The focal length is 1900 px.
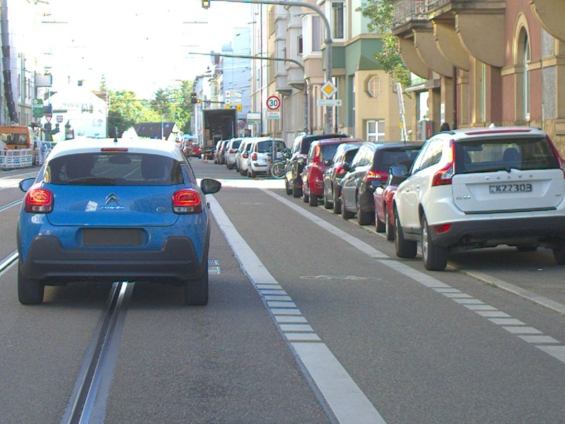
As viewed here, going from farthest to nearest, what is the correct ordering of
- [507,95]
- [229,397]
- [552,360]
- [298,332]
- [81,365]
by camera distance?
[507,95]
[298,332]
[552,360]
[81,365]
[229,397]

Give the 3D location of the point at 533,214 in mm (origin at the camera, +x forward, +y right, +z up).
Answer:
(21969, 2872, -21)

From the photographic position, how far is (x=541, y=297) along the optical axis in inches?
734

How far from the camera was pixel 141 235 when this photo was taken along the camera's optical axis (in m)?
15.8

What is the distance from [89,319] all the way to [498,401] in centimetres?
519

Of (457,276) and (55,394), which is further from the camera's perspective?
(457,276)

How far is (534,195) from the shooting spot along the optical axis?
2202cm

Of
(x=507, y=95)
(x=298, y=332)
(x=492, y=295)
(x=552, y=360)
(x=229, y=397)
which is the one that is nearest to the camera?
(x=229, y=397)

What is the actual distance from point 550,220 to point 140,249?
7.49m

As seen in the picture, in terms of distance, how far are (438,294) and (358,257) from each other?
6.31 m

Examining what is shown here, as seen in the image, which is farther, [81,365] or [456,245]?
[456,245]

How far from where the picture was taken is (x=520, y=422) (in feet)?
34.5

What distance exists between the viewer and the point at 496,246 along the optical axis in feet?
74.7

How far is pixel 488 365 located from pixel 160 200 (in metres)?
3.97

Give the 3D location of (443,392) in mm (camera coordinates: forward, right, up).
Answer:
(11594, 967, -1080)

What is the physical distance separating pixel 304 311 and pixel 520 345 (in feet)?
9.61

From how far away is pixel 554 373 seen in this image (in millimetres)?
12733

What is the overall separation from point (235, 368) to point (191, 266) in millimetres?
3492

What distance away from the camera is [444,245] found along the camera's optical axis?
73.9 feet

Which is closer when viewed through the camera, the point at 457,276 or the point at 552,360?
the point at 552,360

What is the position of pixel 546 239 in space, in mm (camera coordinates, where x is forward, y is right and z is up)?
(22310, 3066, -316)

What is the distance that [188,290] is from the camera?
16289 millimetres

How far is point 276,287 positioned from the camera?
19232mm
